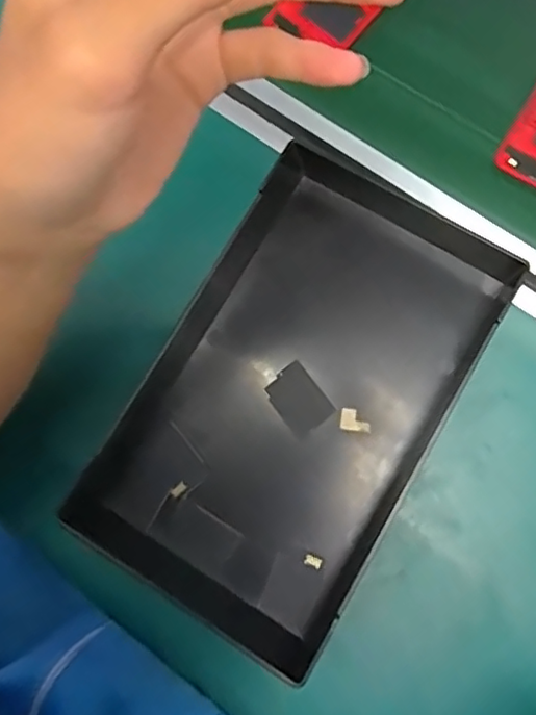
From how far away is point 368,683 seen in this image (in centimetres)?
40.1

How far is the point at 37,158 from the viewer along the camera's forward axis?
0.18 meters

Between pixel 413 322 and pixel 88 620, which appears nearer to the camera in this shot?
pixel 413 322

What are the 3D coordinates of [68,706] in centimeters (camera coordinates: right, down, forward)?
(-11.7, 20.6, 42.8)

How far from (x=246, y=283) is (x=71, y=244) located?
19.2 cm

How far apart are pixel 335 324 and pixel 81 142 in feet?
0.86

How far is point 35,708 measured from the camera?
42.9 cm

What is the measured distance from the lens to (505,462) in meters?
0.39

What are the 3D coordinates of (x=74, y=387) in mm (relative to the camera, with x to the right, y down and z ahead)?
(-123, 17, 432)

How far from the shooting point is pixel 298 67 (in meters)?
0.21

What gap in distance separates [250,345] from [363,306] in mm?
78

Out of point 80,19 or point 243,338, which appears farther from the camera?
point 243,338

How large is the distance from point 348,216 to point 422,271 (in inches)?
2.33

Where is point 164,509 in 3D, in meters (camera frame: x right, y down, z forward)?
(-0.060, 0.089, 0.408)

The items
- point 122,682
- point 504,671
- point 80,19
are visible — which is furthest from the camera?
point 122,682

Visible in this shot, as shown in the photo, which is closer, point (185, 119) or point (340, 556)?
point (185, 119)

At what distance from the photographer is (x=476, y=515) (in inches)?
15.47

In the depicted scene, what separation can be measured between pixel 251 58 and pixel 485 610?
338mm

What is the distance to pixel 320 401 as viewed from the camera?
40.1 centimetres

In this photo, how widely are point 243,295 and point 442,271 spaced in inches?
5.13

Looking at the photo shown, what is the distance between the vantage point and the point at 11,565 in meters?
0.49

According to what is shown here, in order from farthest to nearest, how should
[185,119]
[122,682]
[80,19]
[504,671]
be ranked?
[122,682] > [504,671] > [185,119] > [80,19]

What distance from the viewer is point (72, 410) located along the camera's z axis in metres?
0.42
